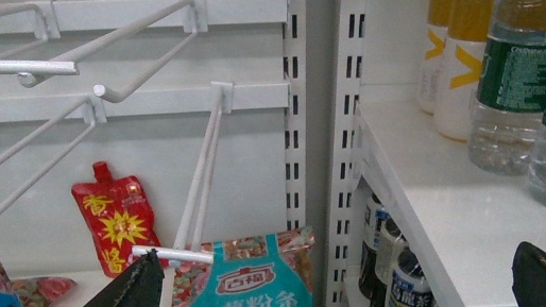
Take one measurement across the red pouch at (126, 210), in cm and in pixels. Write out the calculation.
Actual span ~ 8.4 cm
Opposite edges: (88, 226), (147, 202)
Span in pixels = sqrt((147 - 88)**2 + (226 - 202)**2) = 64 px
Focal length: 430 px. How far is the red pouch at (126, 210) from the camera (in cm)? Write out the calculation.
Depth = focal length * actual span / span in pixels = 430 * 8.4 / 64 = 56.4 cm
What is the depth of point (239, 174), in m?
0.58
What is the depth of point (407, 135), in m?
0.46
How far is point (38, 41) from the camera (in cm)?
42.3
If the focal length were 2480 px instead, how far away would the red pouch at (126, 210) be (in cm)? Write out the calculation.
Depth = focal length * actual span / span in pixels = 2480 * 8.4 / 64 = 325.5 cm
